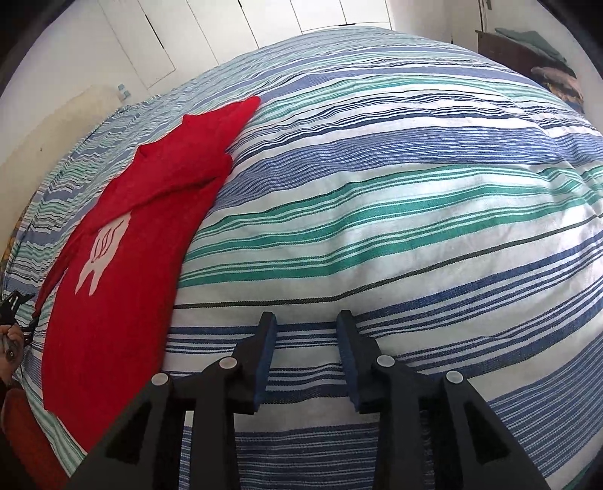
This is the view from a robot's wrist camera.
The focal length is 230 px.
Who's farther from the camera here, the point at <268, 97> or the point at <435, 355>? point at <268, 97>
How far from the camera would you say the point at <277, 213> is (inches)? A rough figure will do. 6
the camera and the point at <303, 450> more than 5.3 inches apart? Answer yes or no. no
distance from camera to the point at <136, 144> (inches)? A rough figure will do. 19
